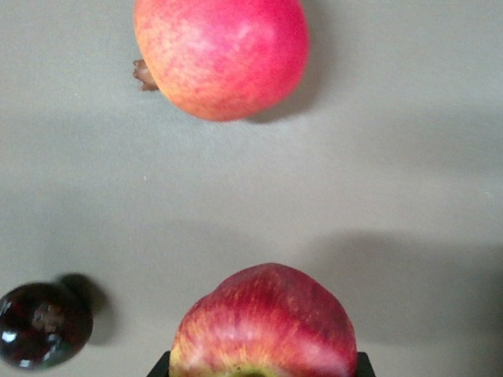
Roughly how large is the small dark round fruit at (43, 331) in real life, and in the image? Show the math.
Actual size ≈ 5.8 cm
Edge pixels: (6, 294), (70, 358)
Size in the image = √((70 - 6)² + (358 - 294)²) = 91 px
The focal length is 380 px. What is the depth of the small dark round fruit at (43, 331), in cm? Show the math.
Depth = focal length · actual size / size in the image = 380 · 5.8 / 91 = 24.2 cm
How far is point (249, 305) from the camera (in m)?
0.127
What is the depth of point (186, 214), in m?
0.252
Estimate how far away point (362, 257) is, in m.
0.235
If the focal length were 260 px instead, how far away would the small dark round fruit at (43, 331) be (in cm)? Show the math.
Depth = focal length · actual size / size in the image = 260 · 5.8 / 91 = 16.6 cm
